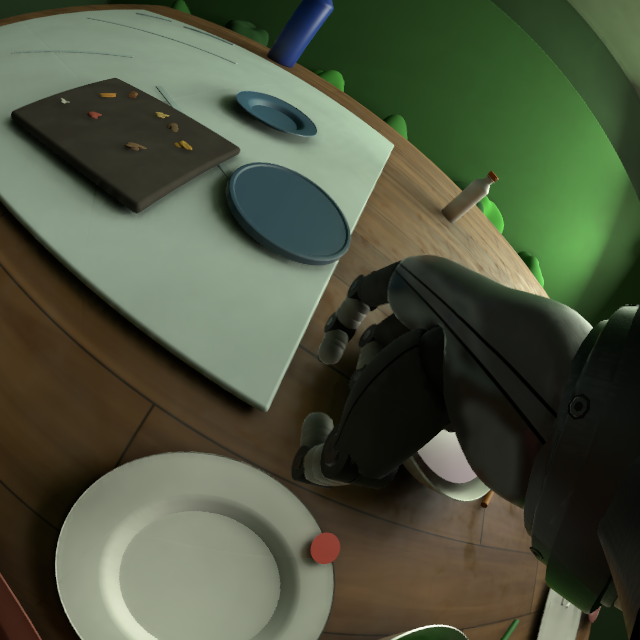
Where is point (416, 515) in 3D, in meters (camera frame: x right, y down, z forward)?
(0.092, 0.186, 0.237)

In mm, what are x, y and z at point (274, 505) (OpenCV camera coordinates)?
(-30, 121, 171)

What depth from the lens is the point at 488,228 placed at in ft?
3.40

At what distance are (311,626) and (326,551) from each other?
0.06 metres

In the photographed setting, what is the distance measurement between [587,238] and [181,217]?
2.79 m

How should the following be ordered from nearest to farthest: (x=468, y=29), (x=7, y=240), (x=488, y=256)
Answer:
(x=7, y=240), (x=488, y=256), (x=468, y=29)

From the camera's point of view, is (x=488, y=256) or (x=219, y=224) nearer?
(x=219, y=224)

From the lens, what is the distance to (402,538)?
0.711 feet

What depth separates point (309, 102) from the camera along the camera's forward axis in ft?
2.03

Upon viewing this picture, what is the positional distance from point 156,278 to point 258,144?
0.928ft

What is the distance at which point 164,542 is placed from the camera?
5.06 inches

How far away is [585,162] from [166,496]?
2.65 metres

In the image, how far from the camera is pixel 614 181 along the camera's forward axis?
4.343ft

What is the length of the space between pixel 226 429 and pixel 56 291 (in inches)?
6.44

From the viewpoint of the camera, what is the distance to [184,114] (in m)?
0.30

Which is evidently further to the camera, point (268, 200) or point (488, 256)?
point (488, 256)

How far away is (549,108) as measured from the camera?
1.25m

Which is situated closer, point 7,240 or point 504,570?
point 7,240

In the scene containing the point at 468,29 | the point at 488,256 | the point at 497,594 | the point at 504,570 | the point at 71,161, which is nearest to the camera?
the point at 71,161

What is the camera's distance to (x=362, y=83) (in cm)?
160.6

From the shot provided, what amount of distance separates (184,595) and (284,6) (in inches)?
102.87

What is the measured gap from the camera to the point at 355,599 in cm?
16.6

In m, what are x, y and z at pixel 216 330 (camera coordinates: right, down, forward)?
(-0.076, 0.008, 0.214)
